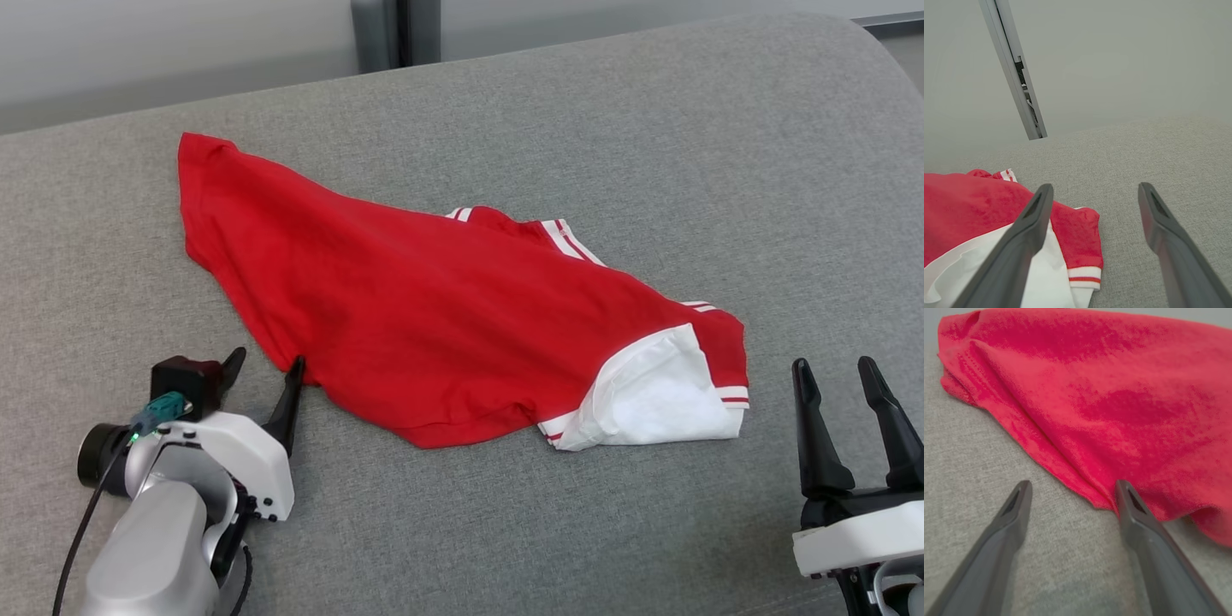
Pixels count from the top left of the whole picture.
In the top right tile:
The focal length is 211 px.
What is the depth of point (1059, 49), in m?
0.607
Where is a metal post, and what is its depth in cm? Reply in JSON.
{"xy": [1012, 68], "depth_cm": 61.6}
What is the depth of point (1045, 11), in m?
0.558
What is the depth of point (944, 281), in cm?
15.3
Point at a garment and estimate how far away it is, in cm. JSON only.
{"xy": [926, 214], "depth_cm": 20.1}
